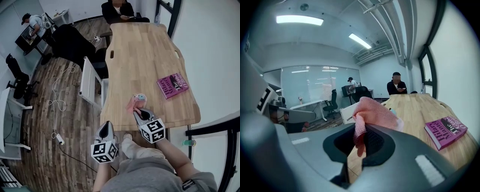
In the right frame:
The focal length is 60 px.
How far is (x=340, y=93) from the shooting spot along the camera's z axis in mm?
2931

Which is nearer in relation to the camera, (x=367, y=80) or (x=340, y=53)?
(x=340, y=53)

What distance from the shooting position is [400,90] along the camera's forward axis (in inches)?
40.10

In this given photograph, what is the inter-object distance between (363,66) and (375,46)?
160.7 cm

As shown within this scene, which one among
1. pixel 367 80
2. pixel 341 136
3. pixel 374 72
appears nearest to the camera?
pixel 341 136

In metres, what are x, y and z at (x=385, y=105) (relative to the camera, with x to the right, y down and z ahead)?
(0.301, 0.127, 0.647)

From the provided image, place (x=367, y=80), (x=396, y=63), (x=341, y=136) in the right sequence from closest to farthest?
(x=341, y=136) < (x=396, y=63) < (x=367, y=80)

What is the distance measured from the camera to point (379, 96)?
3.557 metres

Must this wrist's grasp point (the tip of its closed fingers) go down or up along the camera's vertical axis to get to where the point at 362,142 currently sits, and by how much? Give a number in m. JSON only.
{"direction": "down", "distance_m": 0.032}

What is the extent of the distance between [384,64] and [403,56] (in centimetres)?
145.4

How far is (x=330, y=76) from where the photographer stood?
8.272 ft

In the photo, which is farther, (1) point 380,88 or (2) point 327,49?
(1) point 380,88

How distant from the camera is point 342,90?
2.779 m

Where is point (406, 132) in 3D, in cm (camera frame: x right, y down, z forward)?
(23.9, 19.6, 21.3)

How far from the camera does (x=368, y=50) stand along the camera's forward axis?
264.6 centimetres

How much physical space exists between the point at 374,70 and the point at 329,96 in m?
3.039

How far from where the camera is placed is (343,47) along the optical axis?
244.7 centimetres

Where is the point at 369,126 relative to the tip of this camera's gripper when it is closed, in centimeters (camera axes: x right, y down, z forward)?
(2.0, -0.3, -2.5)

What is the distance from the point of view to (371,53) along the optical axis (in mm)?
2772

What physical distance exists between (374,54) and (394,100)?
309.8 cm

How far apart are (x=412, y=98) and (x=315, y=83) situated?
306.6 cm

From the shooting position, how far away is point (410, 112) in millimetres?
368

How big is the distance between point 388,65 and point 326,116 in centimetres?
417.8

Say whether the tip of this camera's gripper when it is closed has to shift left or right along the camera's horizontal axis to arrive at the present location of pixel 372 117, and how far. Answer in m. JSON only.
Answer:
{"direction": "right", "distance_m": 0.031}

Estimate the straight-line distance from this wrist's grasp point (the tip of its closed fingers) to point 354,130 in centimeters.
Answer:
2.3

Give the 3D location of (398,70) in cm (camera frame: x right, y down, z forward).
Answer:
(201.6, -131.7, 256.7)
